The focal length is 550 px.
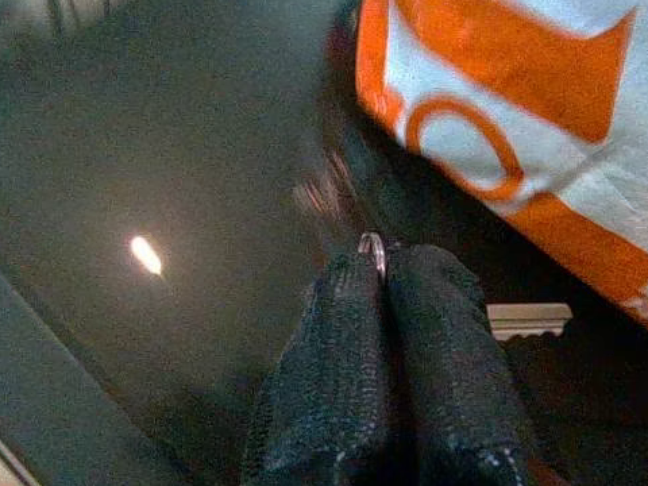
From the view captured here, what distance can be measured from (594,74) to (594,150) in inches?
1.04

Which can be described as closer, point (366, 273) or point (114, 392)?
point (366, 273)

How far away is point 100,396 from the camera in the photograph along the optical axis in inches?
8.32

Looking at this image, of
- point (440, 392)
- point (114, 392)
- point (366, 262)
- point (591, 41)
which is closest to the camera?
point (440, 392)

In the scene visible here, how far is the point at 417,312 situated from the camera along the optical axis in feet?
0.242

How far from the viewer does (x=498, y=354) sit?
69mm

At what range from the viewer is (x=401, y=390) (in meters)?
0.067

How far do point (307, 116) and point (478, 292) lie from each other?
198 millimetres

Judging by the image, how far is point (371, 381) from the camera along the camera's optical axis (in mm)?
63

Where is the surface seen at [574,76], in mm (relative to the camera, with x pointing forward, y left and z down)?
(156, -74, -49)

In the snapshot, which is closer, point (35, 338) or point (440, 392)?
point (440, 392)

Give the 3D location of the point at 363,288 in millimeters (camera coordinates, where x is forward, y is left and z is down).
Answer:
(78, -6, 7)

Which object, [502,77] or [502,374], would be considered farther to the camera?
[502,77]

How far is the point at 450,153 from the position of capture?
21.4 cm

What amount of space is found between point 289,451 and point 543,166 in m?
0.159

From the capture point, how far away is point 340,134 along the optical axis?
26.5cm

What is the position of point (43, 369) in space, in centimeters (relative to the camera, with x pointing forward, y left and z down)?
(21.1, 10.7, 4.8)

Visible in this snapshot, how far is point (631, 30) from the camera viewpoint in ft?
0.453

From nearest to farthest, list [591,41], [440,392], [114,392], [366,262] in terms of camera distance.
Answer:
[440,392] → [366,262] → [591,41] → [114,392]

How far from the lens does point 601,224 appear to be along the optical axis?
0.622 feet

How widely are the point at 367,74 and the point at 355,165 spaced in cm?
4.6

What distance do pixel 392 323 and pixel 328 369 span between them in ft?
0.053
